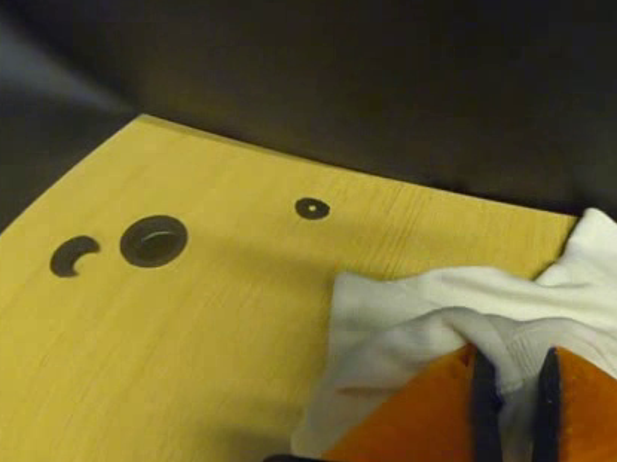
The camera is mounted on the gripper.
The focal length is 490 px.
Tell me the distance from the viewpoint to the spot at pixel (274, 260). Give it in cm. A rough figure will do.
33 cm or so.

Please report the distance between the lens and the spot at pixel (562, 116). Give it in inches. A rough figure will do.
It's 9 in away.

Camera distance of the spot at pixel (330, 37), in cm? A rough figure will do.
Looks like 24 cm.

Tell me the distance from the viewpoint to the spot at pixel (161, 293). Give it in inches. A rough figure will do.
I'd say 12 in.

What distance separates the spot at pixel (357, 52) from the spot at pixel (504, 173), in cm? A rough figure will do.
Approximately 14 cm.

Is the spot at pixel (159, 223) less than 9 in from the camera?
No

